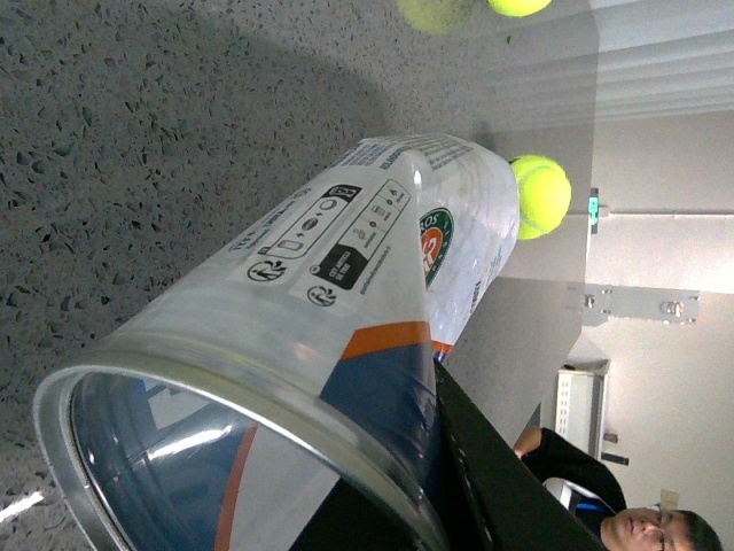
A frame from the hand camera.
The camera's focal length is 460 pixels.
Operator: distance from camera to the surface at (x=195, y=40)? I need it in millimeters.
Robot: The range from the camera to the surface at (x=195, y=40) is 138 millimeters.
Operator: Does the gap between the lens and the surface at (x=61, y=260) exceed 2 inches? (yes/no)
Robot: yes
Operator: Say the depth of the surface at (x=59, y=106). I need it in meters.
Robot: From the viewpoint of this photo, the surface at (x=59, y=106) is 0.107 meters away.
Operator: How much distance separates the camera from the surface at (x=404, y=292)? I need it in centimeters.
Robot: From the viewpoint of this photo, the surface at (x=404, y=292) is 9.0 centimeters away.
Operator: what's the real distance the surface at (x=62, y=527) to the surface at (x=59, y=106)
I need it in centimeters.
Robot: The estimated distance from the surface at (x=59, y=106) to the surface at (x=62, y=527) is 10.3 centimeters.
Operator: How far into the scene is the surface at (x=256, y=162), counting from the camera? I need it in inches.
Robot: From where the picture was taken, the surface at (x=256, y=162) is about 6.4 inches away.
